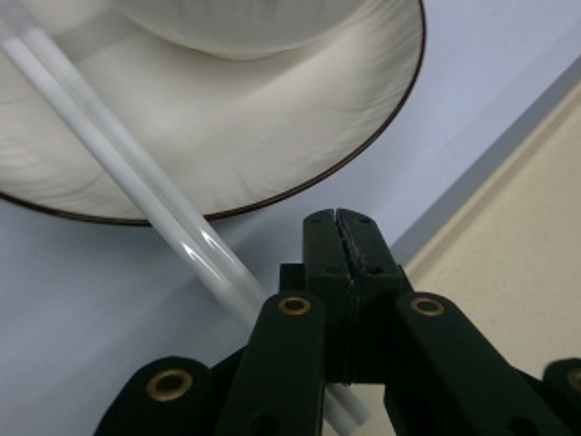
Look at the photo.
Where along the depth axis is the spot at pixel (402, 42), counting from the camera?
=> around 5.7 inches
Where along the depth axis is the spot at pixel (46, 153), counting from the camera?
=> around 5.2 inches
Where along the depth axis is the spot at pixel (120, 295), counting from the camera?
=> around 5.1 inches
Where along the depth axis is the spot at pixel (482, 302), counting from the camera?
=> around 5.2 inches
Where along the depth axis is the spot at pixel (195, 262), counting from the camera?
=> around 3.3 inches
